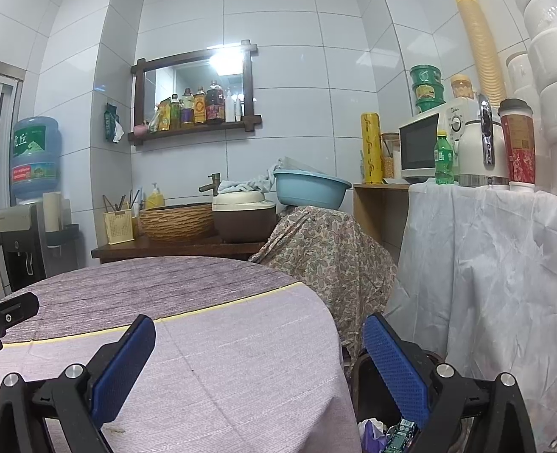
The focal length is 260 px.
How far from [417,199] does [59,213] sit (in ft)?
4.51

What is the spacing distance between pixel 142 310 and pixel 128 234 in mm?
880

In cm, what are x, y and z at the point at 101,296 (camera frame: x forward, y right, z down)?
(46.3, -38.8, 15.0)

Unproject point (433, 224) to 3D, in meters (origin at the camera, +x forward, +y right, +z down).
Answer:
(0.645, 0.441, -0.012)

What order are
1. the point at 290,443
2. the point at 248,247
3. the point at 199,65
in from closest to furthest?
the point at 290,443, the point at 248,247, the point at 199,65

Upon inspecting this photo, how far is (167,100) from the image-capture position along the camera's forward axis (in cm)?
124.5

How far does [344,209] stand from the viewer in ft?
4.88

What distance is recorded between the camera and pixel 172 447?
0.495ft

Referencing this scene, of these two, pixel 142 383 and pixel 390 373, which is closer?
pixel 390 373

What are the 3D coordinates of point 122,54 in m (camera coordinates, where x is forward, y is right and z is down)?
(1.099, -0.897, -1.054)

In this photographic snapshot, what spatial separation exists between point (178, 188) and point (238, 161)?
376mm

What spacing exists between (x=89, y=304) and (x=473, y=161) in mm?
929

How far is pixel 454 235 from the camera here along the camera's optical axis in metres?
0.55

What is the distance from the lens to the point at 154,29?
122.4 centimetres

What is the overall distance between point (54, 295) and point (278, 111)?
1.36 m

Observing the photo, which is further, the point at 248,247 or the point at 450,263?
the point at 248,247

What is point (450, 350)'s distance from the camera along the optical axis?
0.47 m

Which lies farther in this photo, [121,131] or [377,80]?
[377,80]

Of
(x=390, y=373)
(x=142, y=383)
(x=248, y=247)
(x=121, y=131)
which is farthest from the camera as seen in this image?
(x=121, y=131)

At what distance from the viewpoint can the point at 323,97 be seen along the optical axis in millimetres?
1379

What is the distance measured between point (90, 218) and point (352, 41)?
181.8 centimetres

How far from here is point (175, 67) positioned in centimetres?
129.9

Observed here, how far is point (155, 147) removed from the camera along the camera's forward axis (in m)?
1.36
